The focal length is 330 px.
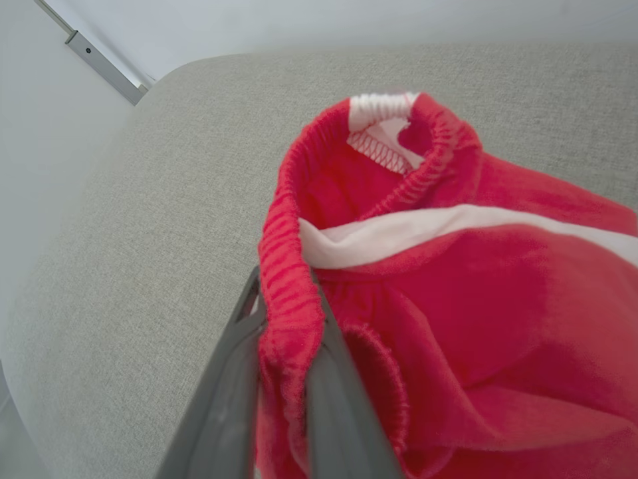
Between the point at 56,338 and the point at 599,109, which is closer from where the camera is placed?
the point at 599,109

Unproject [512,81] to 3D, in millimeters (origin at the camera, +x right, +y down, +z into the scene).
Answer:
(121, -99, 210)

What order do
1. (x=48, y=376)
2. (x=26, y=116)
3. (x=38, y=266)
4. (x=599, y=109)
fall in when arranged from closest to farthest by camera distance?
(x=599, y=109) < (x=48, y=376) < (x=38, y=266) < (x=26, y=116)

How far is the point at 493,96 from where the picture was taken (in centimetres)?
20.8

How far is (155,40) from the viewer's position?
0.654m

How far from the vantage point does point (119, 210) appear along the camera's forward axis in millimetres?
319

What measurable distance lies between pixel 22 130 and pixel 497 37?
0.938 meters

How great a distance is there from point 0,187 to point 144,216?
0.706 metres

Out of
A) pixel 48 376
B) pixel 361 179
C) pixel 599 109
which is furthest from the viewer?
pixel 48 376

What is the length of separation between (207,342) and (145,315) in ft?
0.236

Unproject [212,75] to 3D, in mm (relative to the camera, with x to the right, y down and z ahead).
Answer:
(-128, -197, 378)

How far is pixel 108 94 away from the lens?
793 millimetres

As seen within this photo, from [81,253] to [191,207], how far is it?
0.524ft

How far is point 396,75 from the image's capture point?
250mm

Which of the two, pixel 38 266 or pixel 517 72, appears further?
pixel 38 266

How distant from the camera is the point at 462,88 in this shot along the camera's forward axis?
22.0 cm

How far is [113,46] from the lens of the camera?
2.479 feet

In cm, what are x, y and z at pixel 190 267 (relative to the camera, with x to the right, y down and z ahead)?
(-9.7, 2.2, 23.7)

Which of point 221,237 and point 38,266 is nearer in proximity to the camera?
point 221,237

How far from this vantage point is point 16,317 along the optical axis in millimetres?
353

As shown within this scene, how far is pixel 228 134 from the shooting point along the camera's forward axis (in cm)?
29.4

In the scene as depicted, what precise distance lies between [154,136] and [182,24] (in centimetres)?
35.6

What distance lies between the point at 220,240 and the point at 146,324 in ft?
0.281
